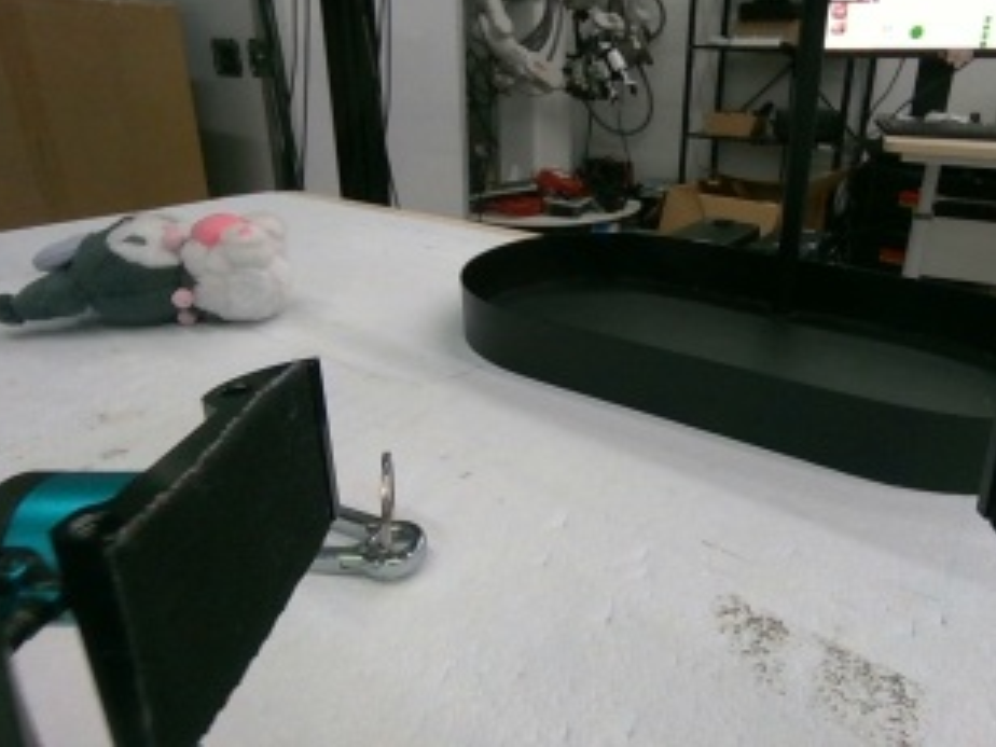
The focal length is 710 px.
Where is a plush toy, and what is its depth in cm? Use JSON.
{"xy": [150, 270], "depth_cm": 34.2}
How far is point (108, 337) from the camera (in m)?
0.349
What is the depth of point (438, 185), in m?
2.643
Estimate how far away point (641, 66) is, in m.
3.251
